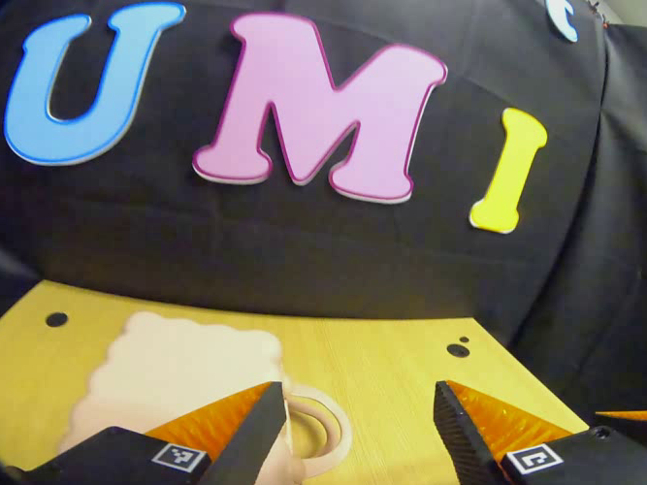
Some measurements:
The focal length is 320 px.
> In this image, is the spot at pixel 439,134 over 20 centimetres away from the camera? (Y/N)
Y
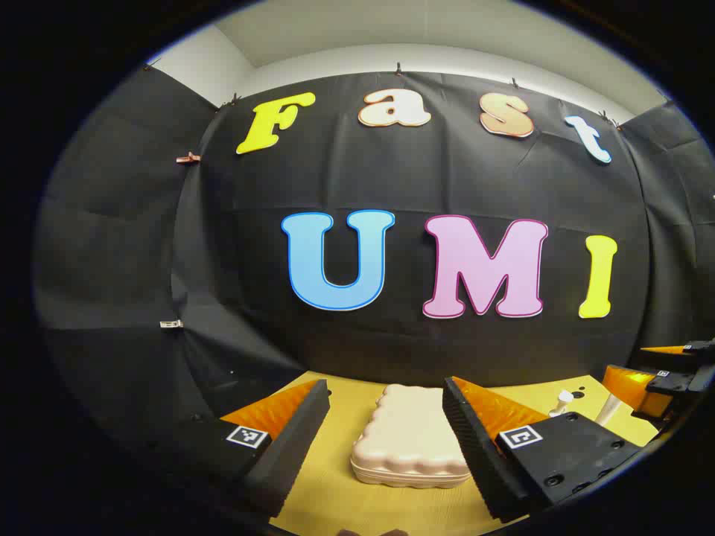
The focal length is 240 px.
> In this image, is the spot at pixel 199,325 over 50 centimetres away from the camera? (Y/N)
Y
